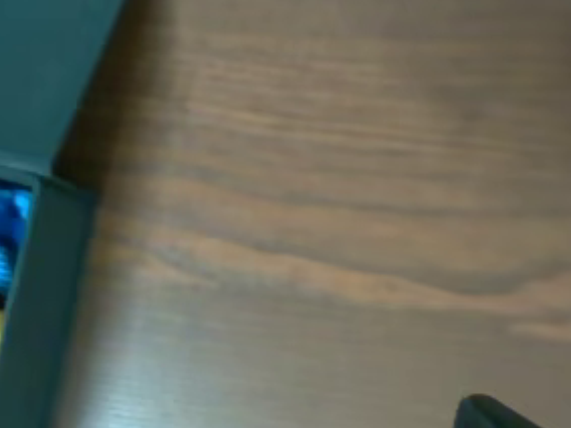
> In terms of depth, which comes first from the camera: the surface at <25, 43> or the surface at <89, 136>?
surface at <25, 43>
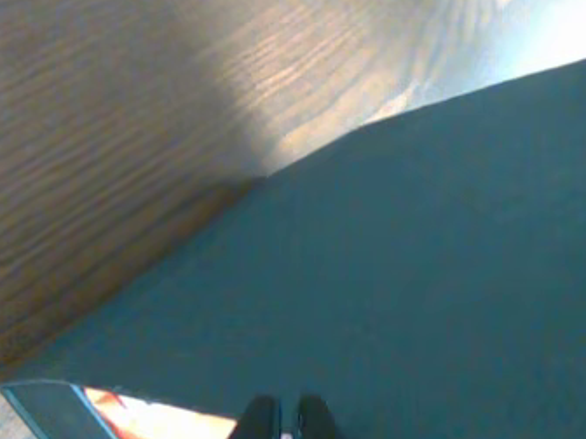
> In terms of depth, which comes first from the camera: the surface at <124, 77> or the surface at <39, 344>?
surface at <39, 344>
